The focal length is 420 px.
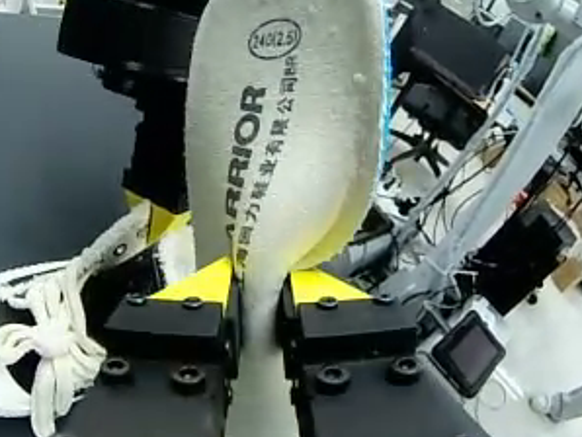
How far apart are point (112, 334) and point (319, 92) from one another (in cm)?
7.6

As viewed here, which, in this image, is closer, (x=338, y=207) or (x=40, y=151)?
(x=338, y=207)

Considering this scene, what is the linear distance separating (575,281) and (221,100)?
305.5cm

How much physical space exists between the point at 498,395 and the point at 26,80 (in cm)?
188.8

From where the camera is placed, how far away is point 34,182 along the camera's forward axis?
1.137 feet

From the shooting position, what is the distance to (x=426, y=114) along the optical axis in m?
2.19

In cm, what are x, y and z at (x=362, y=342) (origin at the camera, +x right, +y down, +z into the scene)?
(1.5, 2.6, 8.3)

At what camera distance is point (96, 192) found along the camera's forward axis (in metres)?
0.38

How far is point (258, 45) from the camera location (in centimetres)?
10.3

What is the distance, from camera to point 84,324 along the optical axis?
0.724 ft

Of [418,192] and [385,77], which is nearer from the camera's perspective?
[385,77]

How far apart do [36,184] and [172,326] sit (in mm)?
350

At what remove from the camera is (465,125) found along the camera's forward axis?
6.919 ft

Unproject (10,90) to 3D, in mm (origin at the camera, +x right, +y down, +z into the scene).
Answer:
(-344, -137, 404)

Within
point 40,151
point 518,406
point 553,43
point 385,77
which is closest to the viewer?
point 385,77

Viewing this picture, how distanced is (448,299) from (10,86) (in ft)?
4.31

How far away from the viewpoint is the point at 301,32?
99 mm

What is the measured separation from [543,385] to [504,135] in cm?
127.0

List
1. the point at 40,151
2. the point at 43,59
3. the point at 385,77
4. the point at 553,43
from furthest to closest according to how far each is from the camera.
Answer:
the point at 553,43, the point at 43,59, the point at 40,151, the point at 385,77

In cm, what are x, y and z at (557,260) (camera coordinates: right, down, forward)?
(94.0, 21.1, 125.7)

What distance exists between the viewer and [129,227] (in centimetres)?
24.5

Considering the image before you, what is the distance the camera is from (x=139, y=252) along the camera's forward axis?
0.791 feet

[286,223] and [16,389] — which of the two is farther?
[16,389]
